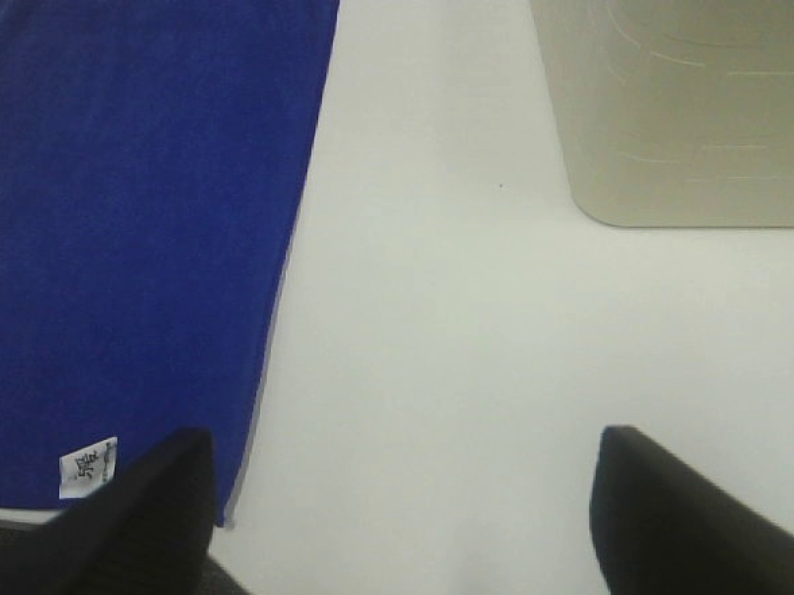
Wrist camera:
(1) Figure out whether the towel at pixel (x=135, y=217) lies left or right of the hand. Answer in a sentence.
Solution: To bring the tool in line with the towel at pixel (x=135, y=217), nudge it left.
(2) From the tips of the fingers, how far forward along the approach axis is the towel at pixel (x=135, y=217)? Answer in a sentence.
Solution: The fingertips would draw level with the towel at pixel (x=135, y=217) after a forward move of 0.33 m.
